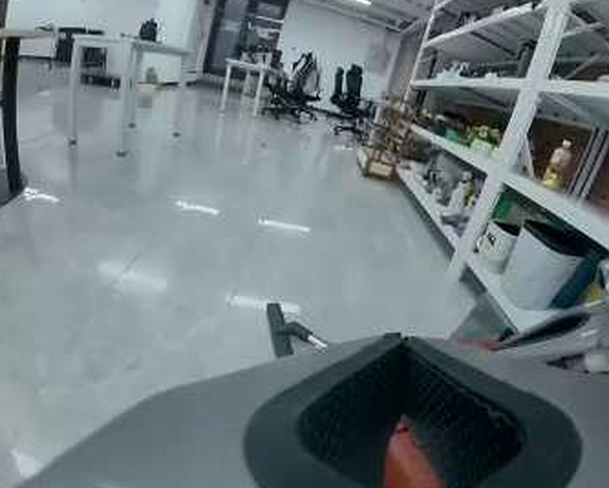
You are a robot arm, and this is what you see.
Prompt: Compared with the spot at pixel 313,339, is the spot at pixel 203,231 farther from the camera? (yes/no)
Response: Yes.

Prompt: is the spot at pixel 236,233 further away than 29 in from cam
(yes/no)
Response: Yes.

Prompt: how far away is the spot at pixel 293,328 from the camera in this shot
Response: Looks like 33.9 in.

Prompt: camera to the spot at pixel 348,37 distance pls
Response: Close to 196.3 in.

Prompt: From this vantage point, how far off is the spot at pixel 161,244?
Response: Around 46.5 in.

